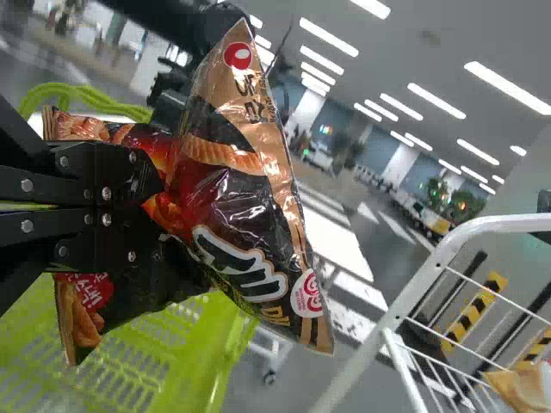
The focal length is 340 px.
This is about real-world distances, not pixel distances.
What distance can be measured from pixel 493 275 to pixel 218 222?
120.31 inches

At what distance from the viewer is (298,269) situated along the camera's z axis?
0.496 feet

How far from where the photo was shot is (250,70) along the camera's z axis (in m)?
0.151

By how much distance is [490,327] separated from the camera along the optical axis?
2.410 metres

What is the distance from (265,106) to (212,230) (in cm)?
6.0

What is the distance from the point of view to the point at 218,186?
143mm

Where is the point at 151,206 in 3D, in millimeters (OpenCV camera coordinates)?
(-60, 1, 160)

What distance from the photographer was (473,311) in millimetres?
2587

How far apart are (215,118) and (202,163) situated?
0.020 metres

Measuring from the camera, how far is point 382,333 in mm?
386

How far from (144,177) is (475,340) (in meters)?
2.935

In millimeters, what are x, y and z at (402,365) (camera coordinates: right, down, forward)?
(125, 164, 343)

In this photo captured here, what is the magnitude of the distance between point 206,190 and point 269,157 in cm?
3.1

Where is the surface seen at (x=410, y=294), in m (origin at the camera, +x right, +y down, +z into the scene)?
(0.147, 0.102, 0.380)

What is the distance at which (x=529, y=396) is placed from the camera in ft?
1.146

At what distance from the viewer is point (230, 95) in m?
0.148

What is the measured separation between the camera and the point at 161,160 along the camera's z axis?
0.586ft

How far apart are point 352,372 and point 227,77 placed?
1.262 feet
